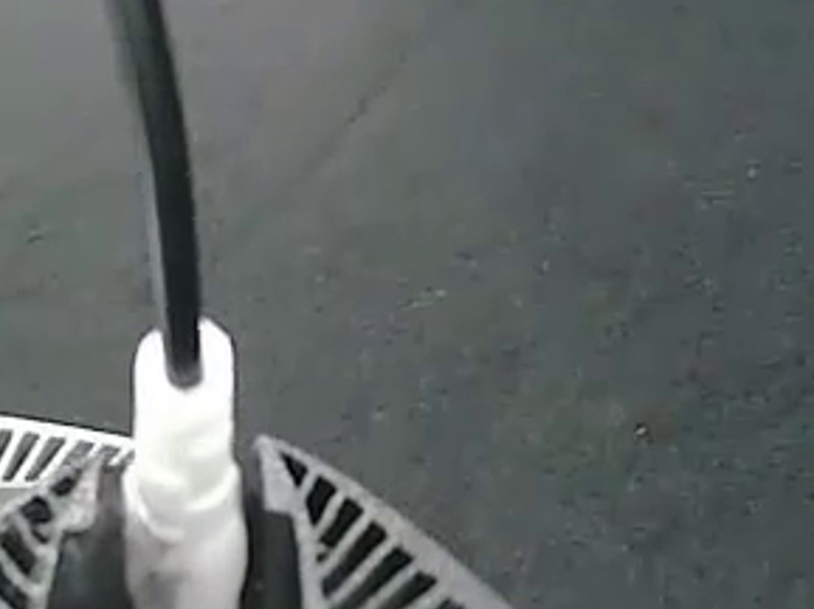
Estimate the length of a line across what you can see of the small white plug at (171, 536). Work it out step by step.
True size ≈ 1.2 cm
Edge pixels: (124, 541), (247, 530)
Apparent size = √((247 − 124)² + (541 − 530)²) = 123 px
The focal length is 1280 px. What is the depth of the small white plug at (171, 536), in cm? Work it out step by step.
Depth = focal length × true size ÷ apparent size = 1280 × 1.2 ÷ 123 = 12.5 cm
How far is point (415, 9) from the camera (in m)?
0.44
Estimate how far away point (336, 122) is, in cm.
40.0
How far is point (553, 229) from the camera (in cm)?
32.4
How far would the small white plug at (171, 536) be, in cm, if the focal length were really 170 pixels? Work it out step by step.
Depth = focal length × true size ÷ apparent size = 170 × 1.2 ÷ 123 = 1.7 cm
